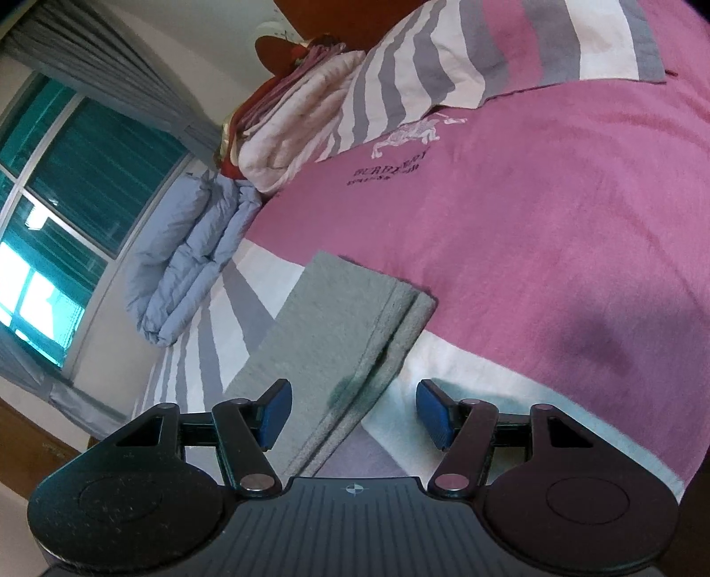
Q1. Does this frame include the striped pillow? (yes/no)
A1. Yes.

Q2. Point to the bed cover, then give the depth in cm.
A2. (555, 231), 16.1 centimetres

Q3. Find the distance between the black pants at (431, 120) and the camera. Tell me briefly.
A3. I can't spot any black pants.

